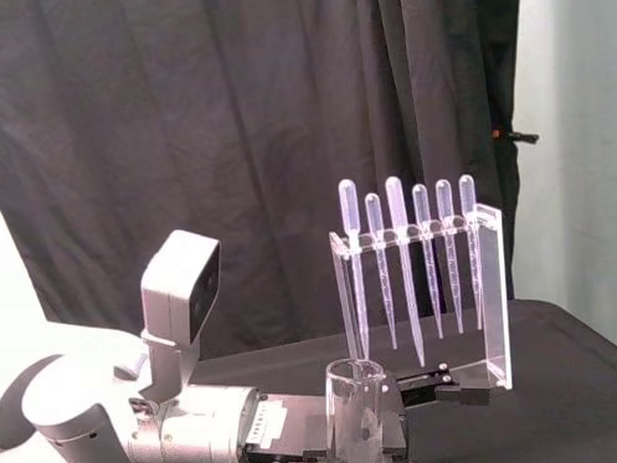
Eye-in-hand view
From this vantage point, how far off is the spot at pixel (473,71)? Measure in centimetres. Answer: I'd say 75 cm.
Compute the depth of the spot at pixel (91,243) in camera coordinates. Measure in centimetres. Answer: I'd say 124 cm.
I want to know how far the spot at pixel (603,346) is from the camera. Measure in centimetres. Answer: 54 cm, roughly.
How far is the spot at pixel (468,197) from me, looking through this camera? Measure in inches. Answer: Estimated at 19 in.
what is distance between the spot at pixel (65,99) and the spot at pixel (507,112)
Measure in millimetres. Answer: They're about 981 mm apart.
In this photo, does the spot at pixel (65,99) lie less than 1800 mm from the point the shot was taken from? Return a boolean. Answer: true
